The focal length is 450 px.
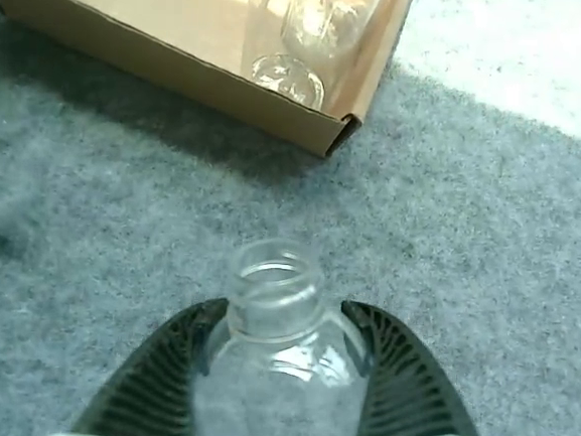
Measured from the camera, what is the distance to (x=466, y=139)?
0.738ft

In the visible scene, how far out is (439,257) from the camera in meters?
0.21

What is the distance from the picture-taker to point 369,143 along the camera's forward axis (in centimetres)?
21.4

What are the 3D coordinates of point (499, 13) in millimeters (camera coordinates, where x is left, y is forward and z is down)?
(-116, 251, -114)

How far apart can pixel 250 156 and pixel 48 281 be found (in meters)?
0.09

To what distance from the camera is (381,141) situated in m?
0.22

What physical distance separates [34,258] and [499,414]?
200 millimetres

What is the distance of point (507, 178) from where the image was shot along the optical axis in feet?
0.73

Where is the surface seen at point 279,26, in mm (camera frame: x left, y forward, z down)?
(5, 222, -93)

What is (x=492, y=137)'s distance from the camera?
22.8cm

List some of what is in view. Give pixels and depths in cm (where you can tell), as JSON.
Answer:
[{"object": "clear bottle", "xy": [275, 374]}, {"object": "cardboard box", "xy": [174, 77], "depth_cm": 18.8}]

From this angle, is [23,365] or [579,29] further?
[579,29]

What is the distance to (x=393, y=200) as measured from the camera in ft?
0.69

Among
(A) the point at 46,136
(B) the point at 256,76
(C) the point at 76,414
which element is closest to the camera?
(C) the point at 76,414

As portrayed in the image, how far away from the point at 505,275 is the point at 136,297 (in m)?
0.16

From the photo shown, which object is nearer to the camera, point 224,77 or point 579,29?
point 224,77

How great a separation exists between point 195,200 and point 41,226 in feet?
0.19

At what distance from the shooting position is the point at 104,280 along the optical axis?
17.9 cm
